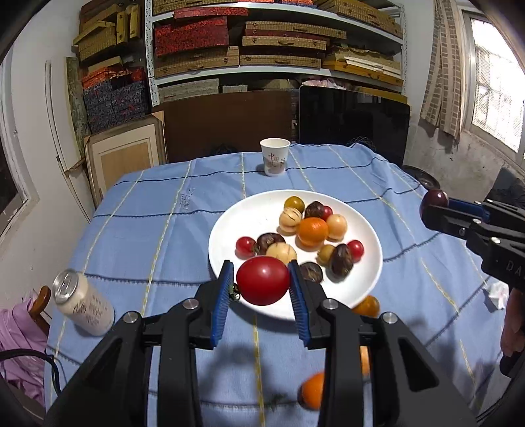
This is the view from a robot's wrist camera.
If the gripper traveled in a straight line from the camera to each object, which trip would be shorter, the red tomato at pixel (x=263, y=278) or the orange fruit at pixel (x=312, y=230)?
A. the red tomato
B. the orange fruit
A.
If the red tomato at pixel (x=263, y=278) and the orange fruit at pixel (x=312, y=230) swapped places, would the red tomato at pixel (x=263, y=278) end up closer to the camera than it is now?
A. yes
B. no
B.
